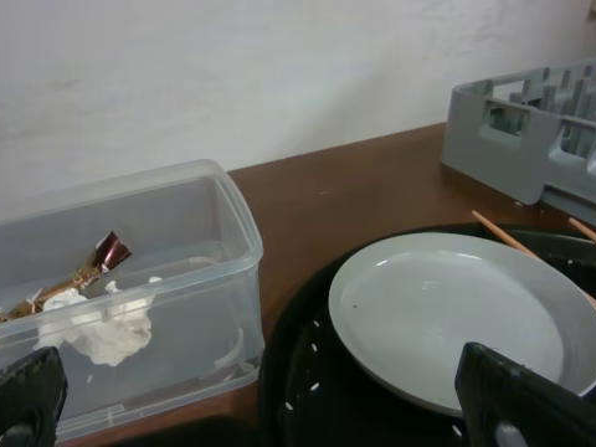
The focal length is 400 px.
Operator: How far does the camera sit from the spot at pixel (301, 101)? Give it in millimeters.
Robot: about 636 mm
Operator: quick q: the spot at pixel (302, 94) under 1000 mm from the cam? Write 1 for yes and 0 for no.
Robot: 1
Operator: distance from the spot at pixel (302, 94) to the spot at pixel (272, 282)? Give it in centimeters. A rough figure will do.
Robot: about 35 cm
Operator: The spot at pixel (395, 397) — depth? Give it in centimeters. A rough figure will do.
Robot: about 27 cm
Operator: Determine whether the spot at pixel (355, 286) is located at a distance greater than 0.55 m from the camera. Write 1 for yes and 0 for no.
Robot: 0
